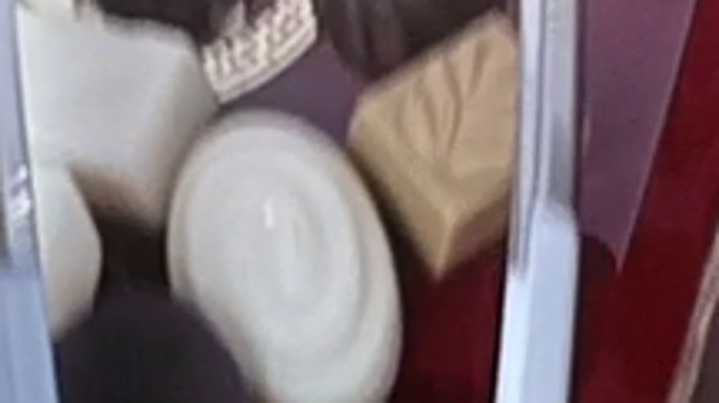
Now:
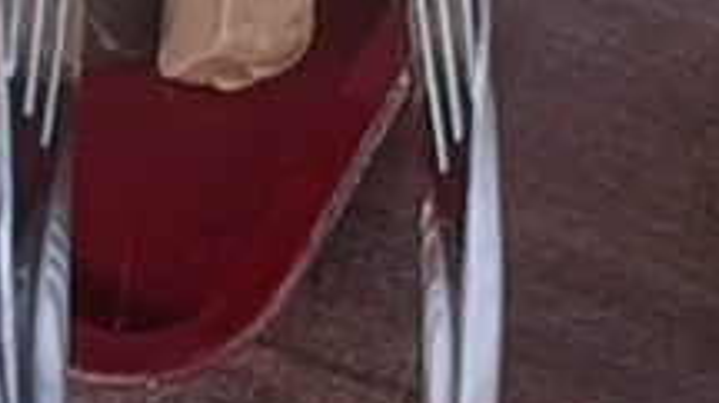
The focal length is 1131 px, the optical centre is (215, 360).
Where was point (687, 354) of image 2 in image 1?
out of view
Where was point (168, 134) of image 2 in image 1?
out of view
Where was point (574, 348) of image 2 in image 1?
out of view
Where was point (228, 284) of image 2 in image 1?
out of view
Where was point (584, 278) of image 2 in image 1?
out of view
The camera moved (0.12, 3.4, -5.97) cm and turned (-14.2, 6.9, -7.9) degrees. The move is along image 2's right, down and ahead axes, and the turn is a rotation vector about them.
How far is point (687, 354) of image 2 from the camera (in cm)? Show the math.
Same point in image 1: out of view, so can't triangulate
Depth ≈ 19.5 cm
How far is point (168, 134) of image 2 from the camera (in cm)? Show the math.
Same point in image 1: out of view, so can't triangulate
Depth ≈ 19.1 cm
